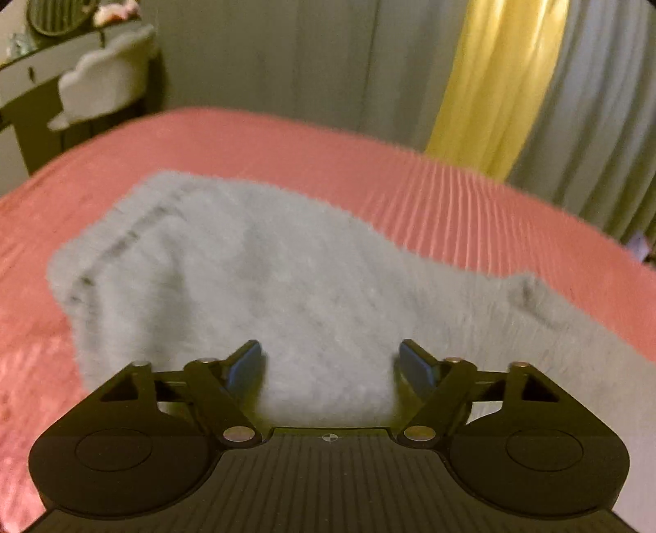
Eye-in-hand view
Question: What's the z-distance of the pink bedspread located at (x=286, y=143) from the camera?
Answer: The pink bedspread located at (x=286, y=143) is at a depth of 42.1 centimeters.

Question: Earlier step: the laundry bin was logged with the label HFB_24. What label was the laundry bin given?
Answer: HFB_24

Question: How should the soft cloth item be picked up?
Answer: Pinch a raised fold, then lift gently.

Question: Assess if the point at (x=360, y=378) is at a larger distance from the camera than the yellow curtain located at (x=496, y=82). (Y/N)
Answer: N

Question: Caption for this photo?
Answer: Gripper above grey fabric on a bed

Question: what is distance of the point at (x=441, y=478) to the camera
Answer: Relative to the camera, the point at (x=441, y=478) sits at a depth of 4.8 centimeters.

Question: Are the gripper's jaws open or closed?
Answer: The gripper's jaws are open.

